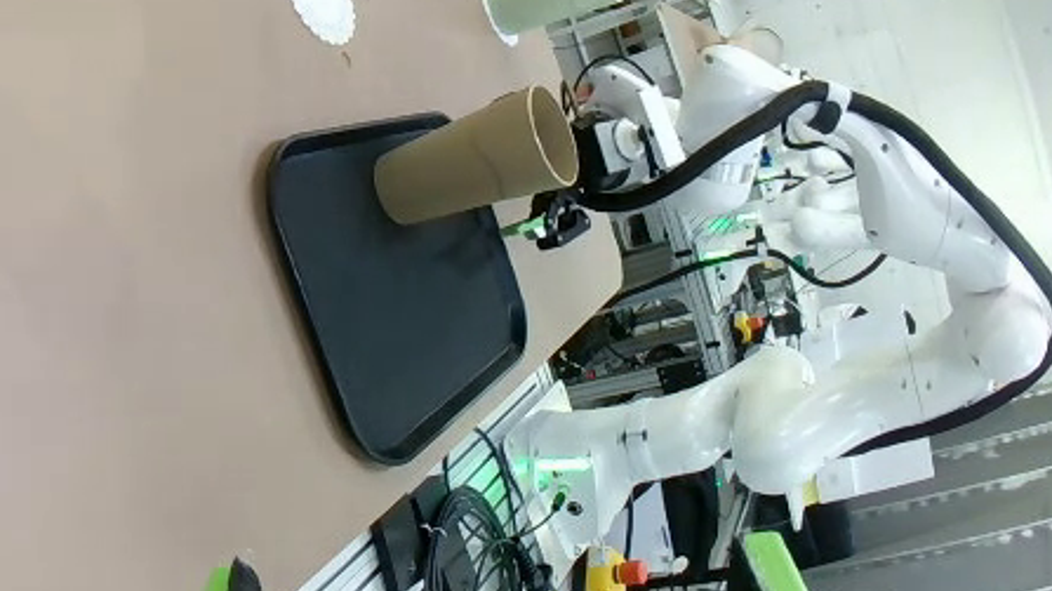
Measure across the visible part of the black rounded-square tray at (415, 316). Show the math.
Real size ≈ 26.3 cm
Edge pixels: (352, 128), (449, 421)
Size in the image = √((449 − 352)² + (421 − 128)²) = 309 px
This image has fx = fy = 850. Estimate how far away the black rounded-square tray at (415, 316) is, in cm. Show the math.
Depth = focal length × real size / size in the image = 850 × 26.3 / 309 = 72.3 cm
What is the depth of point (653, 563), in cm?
157.4
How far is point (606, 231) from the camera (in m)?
1.229
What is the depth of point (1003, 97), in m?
4.026
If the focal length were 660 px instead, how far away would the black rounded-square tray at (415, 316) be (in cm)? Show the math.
Depth = focal length × real size / size in the image = 660 × 26.3 / 309 = 56.2 cm
